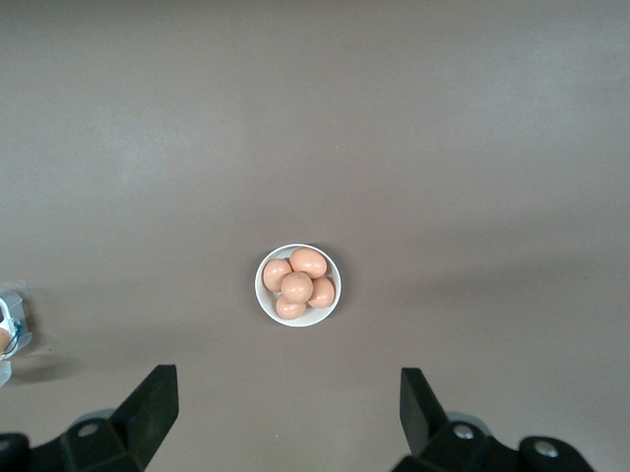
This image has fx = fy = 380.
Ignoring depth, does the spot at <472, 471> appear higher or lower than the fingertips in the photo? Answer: lower
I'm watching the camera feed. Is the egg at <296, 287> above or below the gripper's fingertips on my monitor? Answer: above
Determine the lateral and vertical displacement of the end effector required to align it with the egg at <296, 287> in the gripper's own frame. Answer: 13 mm left, 46 mm down
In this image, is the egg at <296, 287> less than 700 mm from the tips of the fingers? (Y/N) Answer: Y
